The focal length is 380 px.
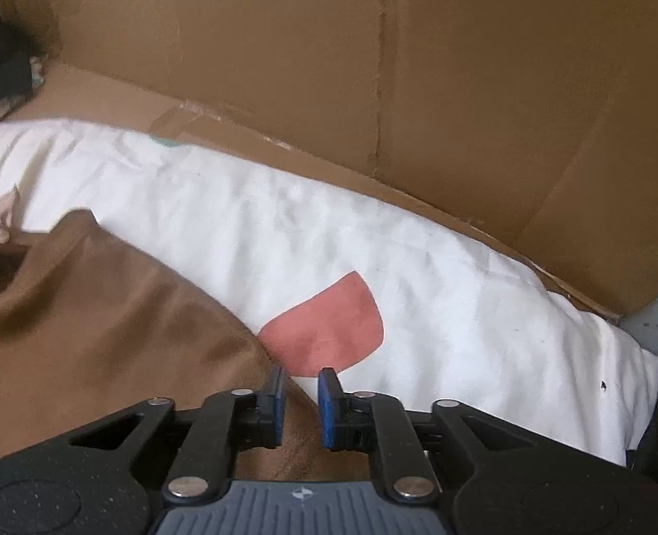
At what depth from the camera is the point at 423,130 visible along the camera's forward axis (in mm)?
222

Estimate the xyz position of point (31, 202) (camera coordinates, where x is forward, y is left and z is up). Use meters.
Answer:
(0.244, 0.245, 0.058)

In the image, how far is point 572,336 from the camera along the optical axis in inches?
7.77

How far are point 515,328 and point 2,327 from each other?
1.036 ft

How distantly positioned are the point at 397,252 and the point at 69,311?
0.681 feet

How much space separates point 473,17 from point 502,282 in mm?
150

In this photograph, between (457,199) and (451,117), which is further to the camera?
(457,199)

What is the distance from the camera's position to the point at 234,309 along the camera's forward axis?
210mm

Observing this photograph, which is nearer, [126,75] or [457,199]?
[457,199]

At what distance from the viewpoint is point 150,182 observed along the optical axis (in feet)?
0.857

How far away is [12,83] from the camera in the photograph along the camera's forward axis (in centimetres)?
34.7

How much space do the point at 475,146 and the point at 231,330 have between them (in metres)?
0.174

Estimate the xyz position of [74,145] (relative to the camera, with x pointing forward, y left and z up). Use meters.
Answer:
(0.285, 0.232, 0.116)

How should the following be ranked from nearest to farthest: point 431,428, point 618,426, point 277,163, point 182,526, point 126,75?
point 182,526 < point 431,428 < point 618,426 < point 277,163 < point 126,75

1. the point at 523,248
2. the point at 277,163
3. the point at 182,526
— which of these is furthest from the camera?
the point at 277,163

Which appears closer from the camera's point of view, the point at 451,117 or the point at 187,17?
the point at 451,117

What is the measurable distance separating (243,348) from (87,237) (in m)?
0.124

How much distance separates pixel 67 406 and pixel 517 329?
0.855 ft

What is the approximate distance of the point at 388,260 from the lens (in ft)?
0.751

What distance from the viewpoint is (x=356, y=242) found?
23.6 centimetres

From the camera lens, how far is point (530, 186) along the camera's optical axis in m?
0.202

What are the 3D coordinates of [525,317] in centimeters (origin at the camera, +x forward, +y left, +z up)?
(20.4, -11.6, -2.8)

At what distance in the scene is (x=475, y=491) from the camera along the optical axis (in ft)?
0.170
